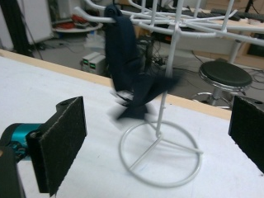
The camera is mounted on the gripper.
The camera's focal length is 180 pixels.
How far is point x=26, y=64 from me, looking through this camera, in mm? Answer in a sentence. Measured from the camera, point x=26, y=64 is 531 mm away.
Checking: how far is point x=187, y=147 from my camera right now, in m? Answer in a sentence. From the lens, point x=187, y=147 is about 0.302 m away.
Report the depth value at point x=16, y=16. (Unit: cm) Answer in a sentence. In camera coordinates, point x=16, y=16 has a depth of 121.7 cm.
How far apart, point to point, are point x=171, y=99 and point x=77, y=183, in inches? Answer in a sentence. The distance from point x=171, y=99 to point x=77, y=183 is 11.4 in.
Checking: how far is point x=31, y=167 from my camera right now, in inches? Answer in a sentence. Point x=31, y=167 appears at a camera distance of 10.4 in.
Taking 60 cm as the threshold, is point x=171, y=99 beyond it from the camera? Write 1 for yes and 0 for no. 0
